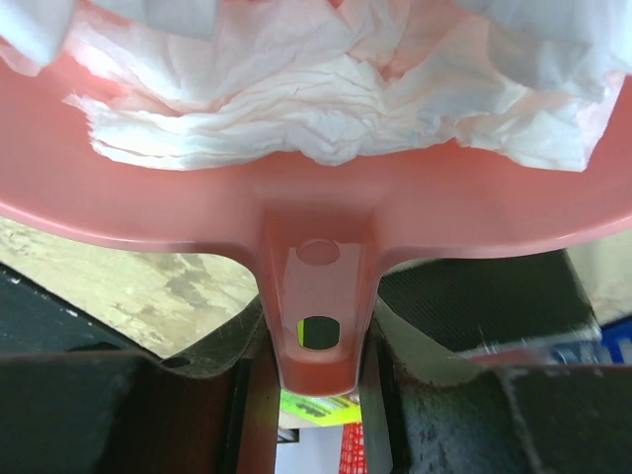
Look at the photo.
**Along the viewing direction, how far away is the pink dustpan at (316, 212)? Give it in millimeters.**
~90 millimeters

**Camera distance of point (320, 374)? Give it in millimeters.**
~120 millimeters

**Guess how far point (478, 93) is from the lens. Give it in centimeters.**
~7.7 centimeters

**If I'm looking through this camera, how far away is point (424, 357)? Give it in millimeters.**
~82 millimeters

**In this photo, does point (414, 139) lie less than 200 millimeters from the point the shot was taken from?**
Yep

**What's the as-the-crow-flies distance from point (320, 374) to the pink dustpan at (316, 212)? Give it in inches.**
~2.2 inches

